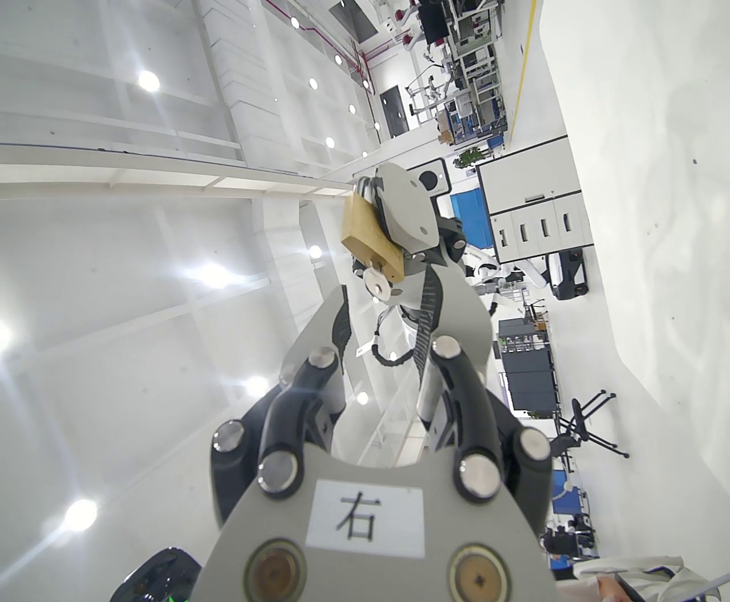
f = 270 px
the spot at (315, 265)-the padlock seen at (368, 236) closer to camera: padlock seen at (368, 236)
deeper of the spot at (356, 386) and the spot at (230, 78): spot at (356, 386)
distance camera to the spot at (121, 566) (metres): 2.2
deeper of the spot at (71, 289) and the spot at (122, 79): spot at (122, 79)
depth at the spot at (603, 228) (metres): 0.4
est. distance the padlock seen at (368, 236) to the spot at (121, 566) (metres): 4.0
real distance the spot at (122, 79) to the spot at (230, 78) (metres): 1.3
